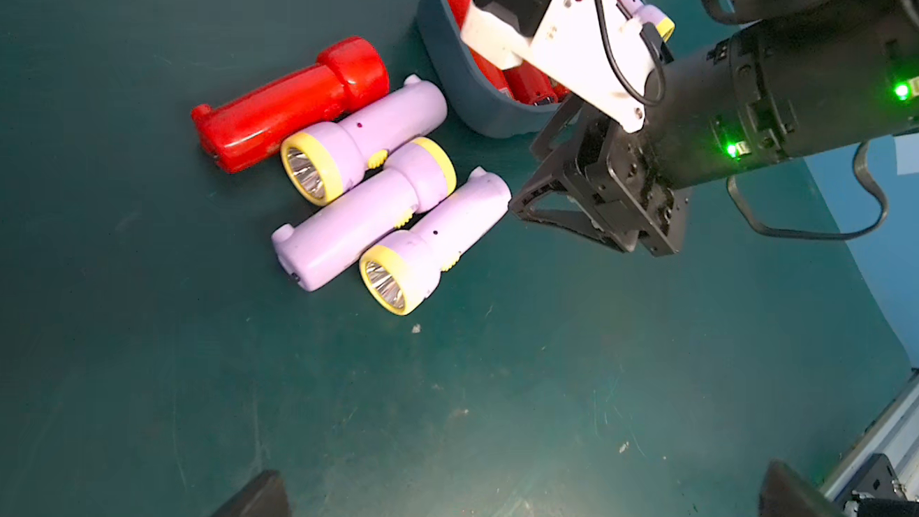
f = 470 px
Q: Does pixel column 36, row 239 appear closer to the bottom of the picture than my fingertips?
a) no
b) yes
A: a)
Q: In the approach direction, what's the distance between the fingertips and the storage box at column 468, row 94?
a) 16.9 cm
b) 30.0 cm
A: b)
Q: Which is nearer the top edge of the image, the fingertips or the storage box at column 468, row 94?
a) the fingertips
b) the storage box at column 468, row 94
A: b)
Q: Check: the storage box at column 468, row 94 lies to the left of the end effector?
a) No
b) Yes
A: b)
